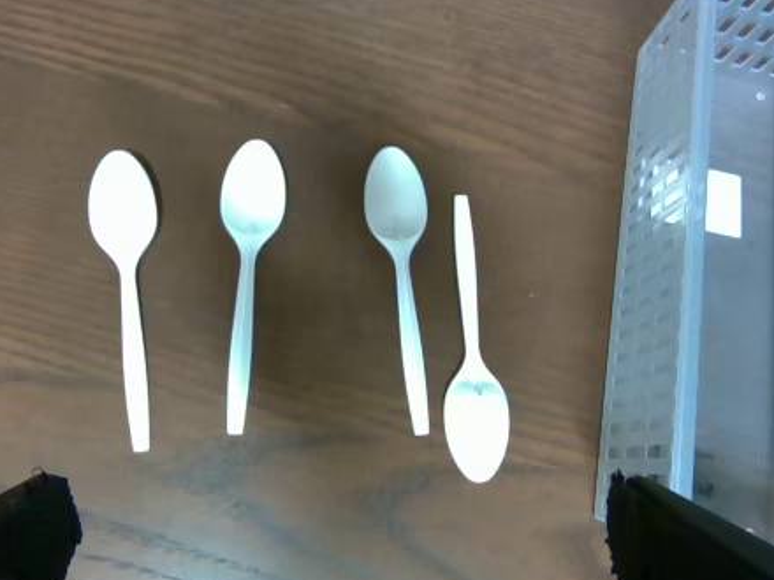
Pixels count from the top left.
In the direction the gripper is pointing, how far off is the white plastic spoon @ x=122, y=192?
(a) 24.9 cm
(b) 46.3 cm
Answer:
a
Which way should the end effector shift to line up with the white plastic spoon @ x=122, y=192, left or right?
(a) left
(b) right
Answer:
a
